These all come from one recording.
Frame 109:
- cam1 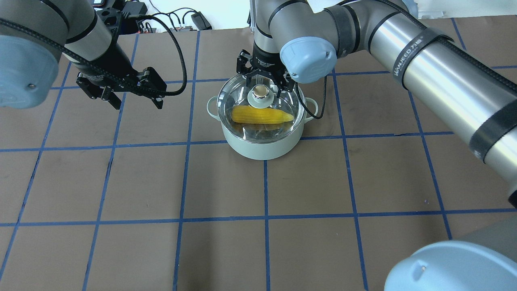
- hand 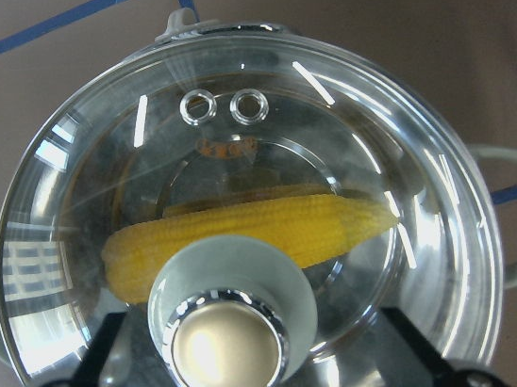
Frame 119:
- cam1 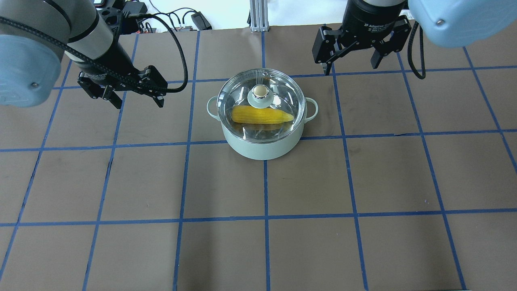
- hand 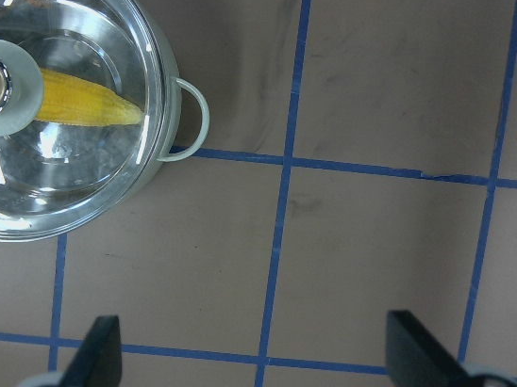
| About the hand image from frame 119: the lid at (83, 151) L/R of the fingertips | left |
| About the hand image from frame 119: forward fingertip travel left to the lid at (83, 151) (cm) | 28.3 |
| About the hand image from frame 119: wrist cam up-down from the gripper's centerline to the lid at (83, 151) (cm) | up 4.1 |
